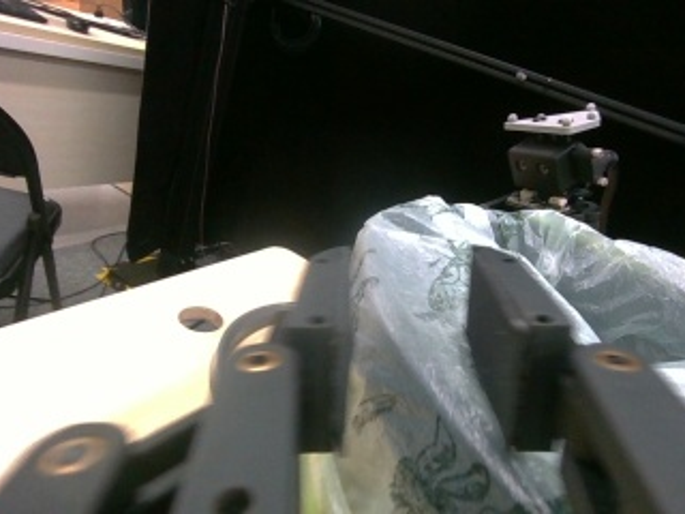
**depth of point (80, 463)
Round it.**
I'd estimate 6 centimetres.

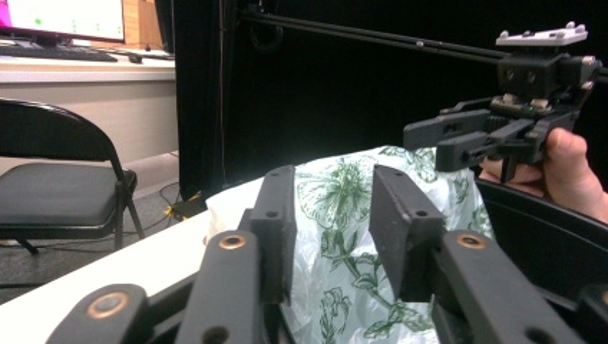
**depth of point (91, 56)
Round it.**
I'd estimate 140 centimetres.

